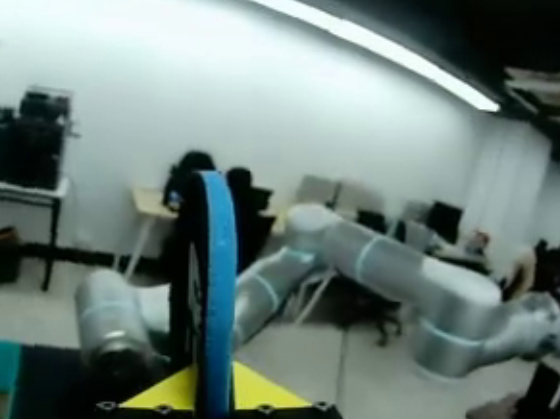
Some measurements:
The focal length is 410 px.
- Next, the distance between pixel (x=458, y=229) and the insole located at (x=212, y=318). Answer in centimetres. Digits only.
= 549.2
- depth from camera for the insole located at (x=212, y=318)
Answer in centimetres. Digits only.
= 9.4
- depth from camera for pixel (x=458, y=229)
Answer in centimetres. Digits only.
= 502.8
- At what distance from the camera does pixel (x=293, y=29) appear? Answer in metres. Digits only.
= 3.445
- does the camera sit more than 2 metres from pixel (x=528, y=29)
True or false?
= true
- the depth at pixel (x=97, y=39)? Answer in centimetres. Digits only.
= 274.6
